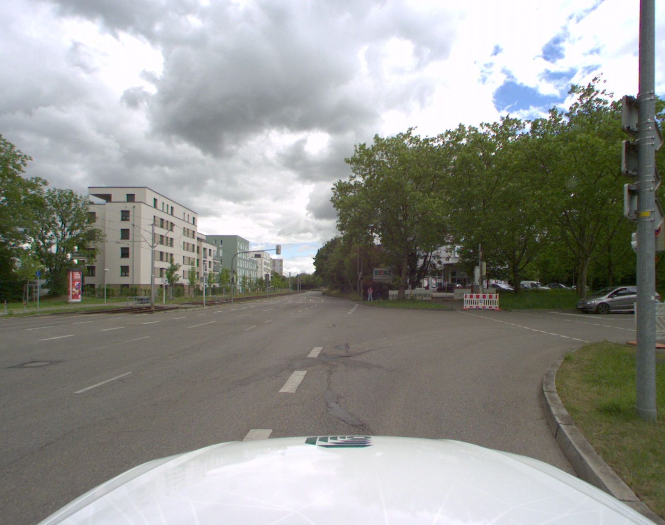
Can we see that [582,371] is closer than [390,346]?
Yes

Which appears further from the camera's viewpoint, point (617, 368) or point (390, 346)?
point (390, 346)

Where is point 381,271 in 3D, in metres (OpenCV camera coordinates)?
(5.58, 1.06, 45.38)

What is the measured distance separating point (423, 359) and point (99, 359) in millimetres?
7042

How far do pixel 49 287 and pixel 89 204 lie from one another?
17.2 meters

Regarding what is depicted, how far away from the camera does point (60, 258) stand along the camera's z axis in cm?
5168

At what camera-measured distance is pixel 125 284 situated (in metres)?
62.6

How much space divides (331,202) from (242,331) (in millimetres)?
22312

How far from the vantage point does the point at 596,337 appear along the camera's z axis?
11734 millimetres

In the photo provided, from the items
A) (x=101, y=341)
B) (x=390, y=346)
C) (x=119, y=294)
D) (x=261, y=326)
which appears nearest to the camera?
(x=390, y=346)

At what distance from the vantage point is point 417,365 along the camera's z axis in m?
7.50

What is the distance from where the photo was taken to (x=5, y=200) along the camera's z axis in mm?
46300

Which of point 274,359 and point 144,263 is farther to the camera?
point 144,263

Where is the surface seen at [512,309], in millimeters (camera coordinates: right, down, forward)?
(11348, 2979, 25096)

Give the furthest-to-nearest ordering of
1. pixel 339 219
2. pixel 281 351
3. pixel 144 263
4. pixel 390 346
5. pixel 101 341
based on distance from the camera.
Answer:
1. pixel 144 263
2. pixel 339 219
3. pixel 101 341
4. pixel 390 346
5. pixel 281 351

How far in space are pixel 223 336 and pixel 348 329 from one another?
4.40 metres

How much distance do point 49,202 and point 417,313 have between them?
55.1 metres

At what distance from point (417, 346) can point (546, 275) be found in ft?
178

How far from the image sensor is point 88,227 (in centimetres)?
5611

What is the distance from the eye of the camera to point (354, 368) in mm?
7417

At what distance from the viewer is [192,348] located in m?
10.1

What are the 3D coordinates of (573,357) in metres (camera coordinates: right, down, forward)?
(4.61, 1.80, 7.61)

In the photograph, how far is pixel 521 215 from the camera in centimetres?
2804
